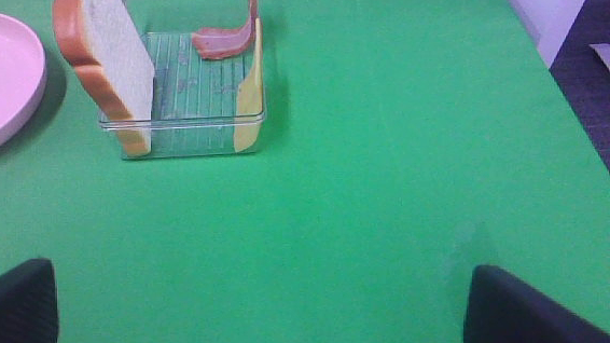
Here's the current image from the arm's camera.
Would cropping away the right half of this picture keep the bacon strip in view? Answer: yes
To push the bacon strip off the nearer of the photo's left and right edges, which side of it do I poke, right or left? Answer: right
